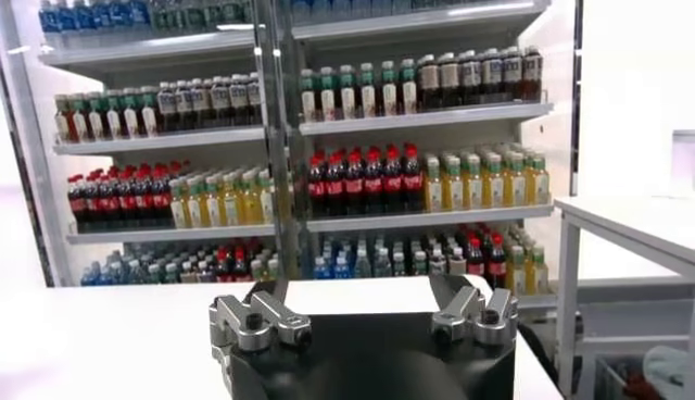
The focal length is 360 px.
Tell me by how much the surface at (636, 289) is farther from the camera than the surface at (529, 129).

Estimated 0.3m.

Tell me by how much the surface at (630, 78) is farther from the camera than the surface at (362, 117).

Estimated 0.3m.

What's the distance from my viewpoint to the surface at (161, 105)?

The camera is 1.3m from the surface at (161, 105).

